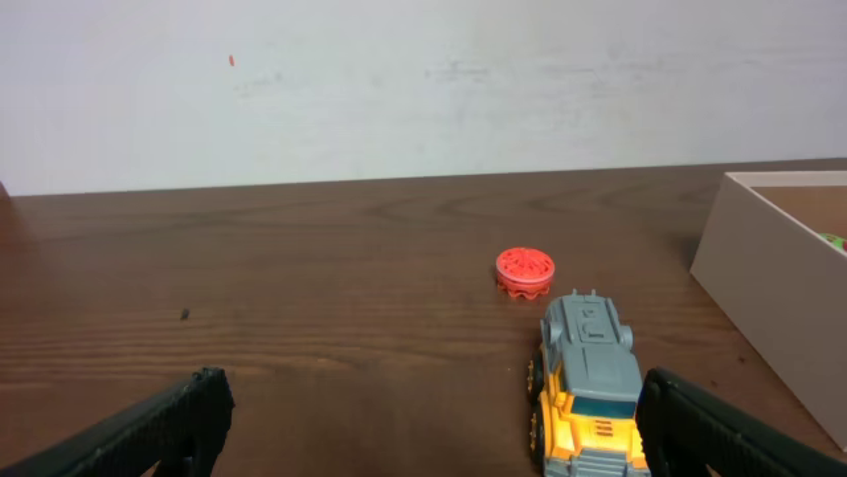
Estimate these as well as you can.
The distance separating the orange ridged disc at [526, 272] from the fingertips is twelve inches.
